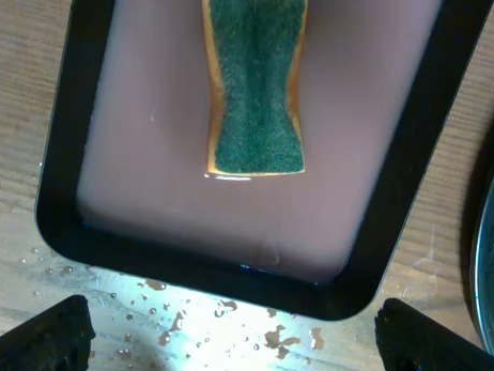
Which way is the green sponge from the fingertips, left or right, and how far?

1.1 cm right

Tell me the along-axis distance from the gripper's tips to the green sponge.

11.2 cm

